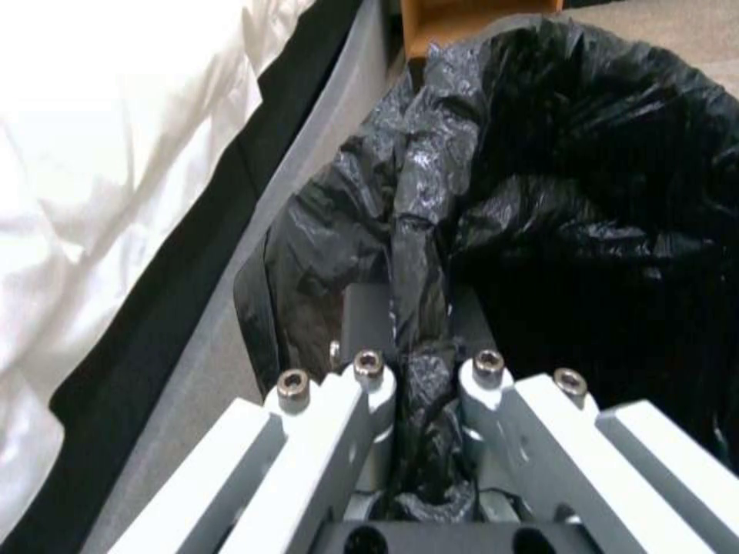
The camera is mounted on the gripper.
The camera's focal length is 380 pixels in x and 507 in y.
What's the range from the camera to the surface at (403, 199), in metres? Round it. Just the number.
0.11
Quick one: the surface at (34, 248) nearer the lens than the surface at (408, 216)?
No.
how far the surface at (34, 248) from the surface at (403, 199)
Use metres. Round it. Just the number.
0.24
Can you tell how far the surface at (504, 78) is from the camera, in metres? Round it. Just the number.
0.14
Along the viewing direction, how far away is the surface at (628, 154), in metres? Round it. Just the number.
0.15
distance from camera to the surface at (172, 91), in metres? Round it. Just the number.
0.31
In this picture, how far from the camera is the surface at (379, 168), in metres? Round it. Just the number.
0.13
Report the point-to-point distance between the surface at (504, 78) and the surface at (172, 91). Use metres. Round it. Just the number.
0.28
